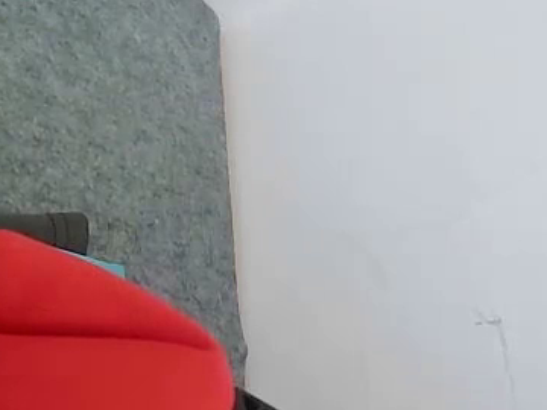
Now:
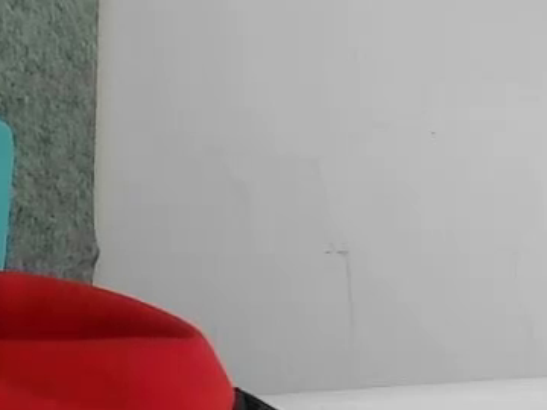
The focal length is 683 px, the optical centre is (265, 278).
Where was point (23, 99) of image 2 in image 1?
[153, 223]
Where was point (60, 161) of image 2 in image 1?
[197, 271]
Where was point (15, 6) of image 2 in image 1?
[138, 141]
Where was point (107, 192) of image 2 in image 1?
[247, 290]
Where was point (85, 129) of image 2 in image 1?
[222, 233]
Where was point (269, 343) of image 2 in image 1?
out of view
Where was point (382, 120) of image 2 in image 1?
[512, 173]
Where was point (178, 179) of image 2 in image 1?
[311, 268]
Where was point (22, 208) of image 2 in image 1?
hidden
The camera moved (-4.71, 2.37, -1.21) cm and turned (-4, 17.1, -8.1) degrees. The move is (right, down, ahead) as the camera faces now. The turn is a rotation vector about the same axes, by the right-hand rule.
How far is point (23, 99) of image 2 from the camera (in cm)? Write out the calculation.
Match in image 1: (153, 223)
Lens distortion: small
Without the rotation = (153, 223) rotated by (4, -17.1, 8.1) degrees = (-62, 134)
Shift in x = -62 − 23 = -85 px
Pixels from centre = -62 − 265 = -327 px
Depth = (focal length × move right − pixels from centre × move ahead) / shift = (683 × (-4.71) − (-327) × (-1.21)) / (-85) = (-3216.93 − 395.67) / (-85) = -3612.6 / (-85) = 42.5 cm
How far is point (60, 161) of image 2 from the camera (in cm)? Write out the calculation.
Match in image 1: (197, 271)
Lens distortion: small
Without the rotation = (197, 271) rotated by (4, -17.1, 8.1) degrees = (-17, 195)
Shift in x = -17 − 60 = -77 px
Pixels from centre = -17 − 265 = -282 px
Depth = (focal length × move right − pixels from centre × move ahead) / shift = (683 × (-4.71) − (-282) × (-1.21)) / (-77) = (-3216.93 − 341.22) / (-77) = -3558.15 / (-77) = 46.2 cm
